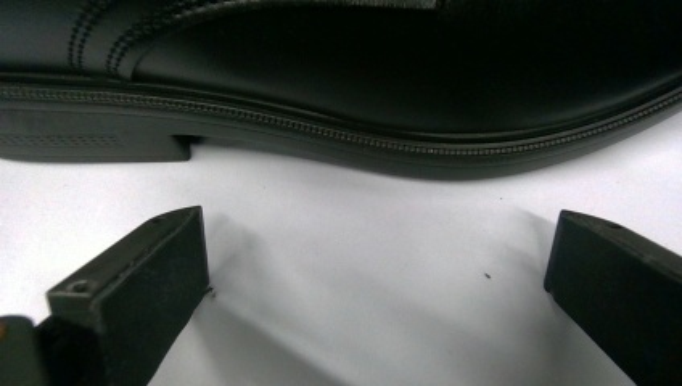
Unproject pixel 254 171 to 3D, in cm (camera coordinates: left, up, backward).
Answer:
(3.0, 0.8, -12.5)

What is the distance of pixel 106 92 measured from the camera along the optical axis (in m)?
0.09

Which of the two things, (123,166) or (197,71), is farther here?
(123,166)

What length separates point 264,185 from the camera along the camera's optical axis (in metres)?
0.12

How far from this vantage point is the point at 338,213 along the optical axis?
0.12 m

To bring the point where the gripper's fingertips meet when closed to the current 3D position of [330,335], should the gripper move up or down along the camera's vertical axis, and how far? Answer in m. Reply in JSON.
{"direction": "down", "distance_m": 0.036}

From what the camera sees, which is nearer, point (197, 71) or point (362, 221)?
point (197, 71)

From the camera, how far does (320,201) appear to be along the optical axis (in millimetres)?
120

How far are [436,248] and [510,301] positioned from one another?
0.088ft

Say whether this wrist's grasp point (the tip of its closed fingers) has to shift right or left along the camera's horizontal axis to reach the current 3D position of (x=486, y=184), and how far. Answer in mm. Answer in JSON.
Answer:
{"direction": "right", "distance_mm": 42}

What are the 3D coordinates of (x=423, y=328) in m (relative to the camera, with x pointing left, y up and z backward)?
(-0.025, -0.041, -0.104)

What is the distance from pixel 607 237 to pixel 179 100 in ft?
0.34

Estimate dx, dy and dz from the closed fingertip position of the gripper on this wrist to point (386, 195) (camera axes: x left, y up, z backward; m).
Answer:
(-0.007, 0.006, -0.008)

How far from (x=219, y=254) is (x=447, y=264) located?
0.240 ft

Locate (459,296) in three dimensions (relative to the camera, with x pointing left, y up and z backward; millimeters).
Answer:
(-36, -32, -107)

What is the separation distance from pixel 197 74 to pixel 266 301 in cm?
6.7

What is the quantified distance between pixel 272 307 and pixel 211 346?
0.02 metres

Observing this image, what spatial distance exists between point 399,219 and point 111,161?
103mm

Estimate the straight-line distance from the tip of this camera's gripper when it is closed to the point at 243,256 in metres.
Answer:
0.04

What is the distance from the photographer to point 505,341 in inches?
4.03

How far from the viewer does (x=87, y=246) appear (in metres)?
0.10

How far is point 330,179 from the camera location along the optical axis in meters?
0.12

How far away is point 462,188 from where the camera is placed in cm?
12.1

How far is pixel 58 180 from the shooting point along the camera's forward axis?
0.402ft
